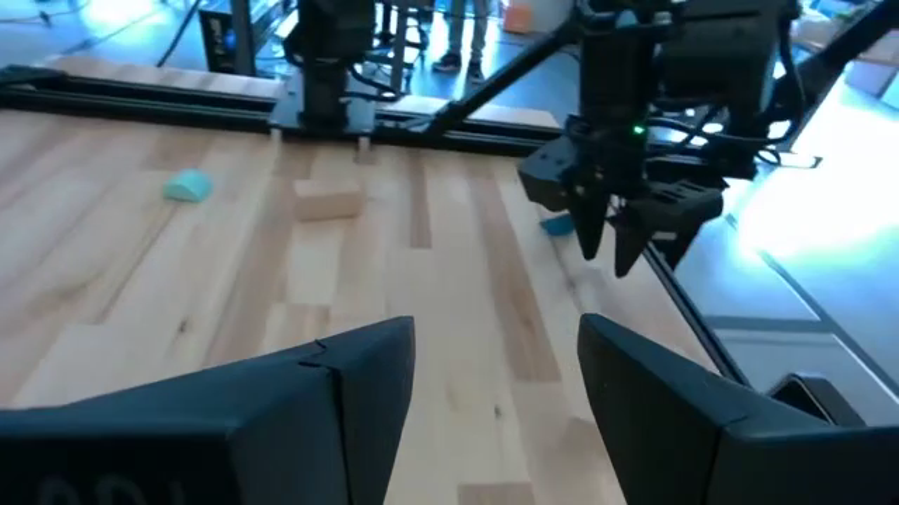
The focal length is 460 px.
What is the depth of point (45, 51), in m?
2.65
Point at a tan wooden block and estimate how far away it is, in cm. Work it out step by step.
Position in the image: (326, 201)
Edge pixels: (295, 200), (363, 200)
Size in the image = 363 - 295 = 68 px
Real size ~ 6.5 cm
Depth = focal length * real size / size in the image = 460 * 6.5 / 68 = 44.0 cm
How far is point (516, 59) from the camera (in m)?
0.56
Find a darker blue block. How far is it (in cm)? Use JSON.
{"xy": [558, 223], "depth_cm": 49.9}
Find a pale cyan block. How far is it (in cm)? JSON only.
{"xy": [186, 185], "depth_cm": 44.0}
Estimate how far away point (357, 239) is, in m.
0.44
